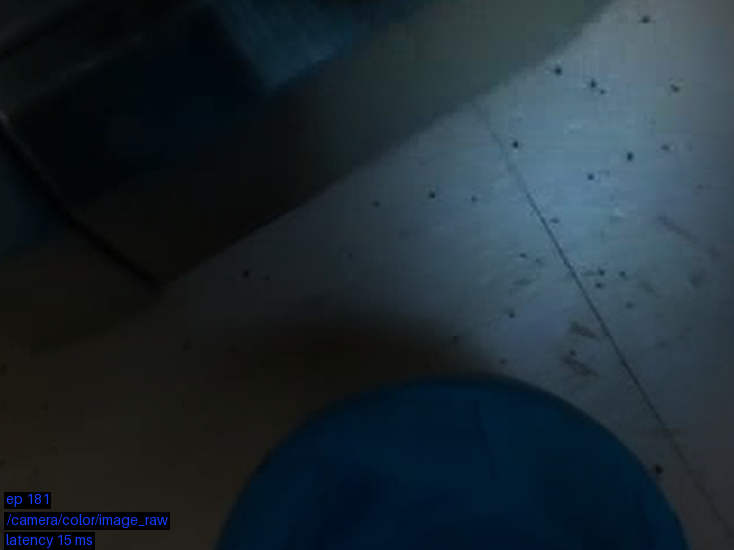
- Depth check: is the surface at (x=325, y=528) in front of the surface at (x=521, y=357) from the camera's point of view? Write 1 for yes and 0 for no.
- 1
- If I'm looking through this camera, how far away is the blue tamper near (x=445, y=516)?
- 12.1 centimetres
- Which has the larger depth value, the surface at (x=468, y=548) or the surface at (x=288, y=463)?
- The surface at (x=288, y=463)
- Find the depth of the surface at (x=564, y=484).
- 12.7 centimetres
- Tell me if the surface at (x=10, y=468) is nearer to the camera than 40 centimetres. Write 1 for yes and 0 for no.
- 1
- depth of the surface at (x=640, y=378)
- 18.3 centimetres
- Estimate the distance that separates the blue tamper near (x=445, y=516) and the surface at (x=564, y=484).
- 1.3 centimetres
